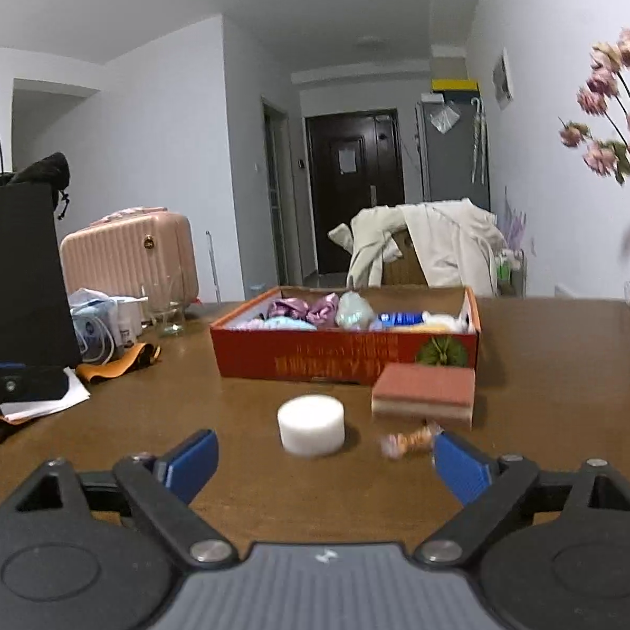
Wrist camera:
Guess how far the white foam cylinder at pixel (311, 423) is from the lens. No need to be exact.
About 333 mm from the camera.

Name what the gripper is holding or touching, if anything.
Nothing

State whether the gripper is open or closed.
Open

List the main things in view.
Red box of items, white cylinder, red-topped block, wrapped candy, pink suitcase, chair with clothes, flowers, door, table

